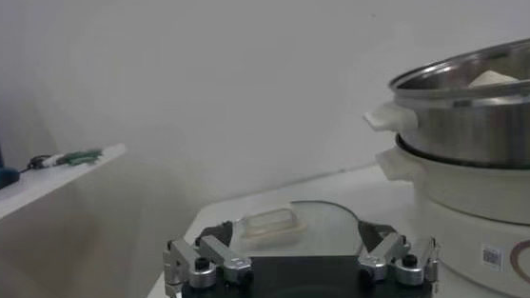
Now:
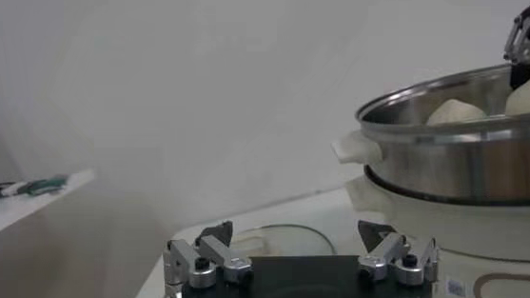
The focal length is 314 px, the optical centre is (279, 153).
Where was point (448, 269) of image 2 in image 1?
[484, 237]
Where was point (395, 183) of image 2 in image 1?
[429, 150]
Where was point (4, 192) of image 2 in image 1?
[45, 163]
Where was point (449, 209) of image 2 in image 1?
[486, 175]
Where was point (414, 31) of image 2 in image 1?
[448, 5]
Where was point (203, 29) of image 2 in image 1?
[231, 5]
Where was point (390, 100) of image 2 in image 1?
[425, 73]
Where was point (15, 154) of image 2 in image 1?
[54, 129]
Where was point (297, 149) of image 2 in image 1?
[323, 126]
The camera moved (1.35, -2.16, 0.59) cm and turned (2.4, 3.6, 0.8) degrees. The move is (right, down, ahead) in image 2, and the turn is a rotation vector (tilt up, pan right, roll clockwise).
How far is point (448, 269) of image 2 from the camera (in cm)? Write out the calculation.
Same point in image 1: (484, 237)
Lens distortion: small
Corrected for the turn = (484, 237) rotated by (-2.4, -3.6, -0.8) degrees = (460, 245)
Disparity in y = 245 - 269 = -24 px
Pixels from centre = 245 - 153 = 92 px
Depth = (focal length * move down - pixels from centre * move ahead) / disparity = (314 * (-2.16) - 92 * 0.59) / (-24) = (-678.24 - 54.28) / (-24) = -732.52 / (-24) = 30.5 cm
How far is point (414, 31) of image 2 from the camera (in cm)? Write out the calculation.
Same point in image 1: (448, 5)
Lens distortion: small
Corrected for the turn = (448, 5) rotated by (-2.4, -3.6, -0.8) degrees = (419, 23)
Disparity in y = 23 - 31 = -8 px, too small to triangulate
Depth by eye ≈ 65.9 cm
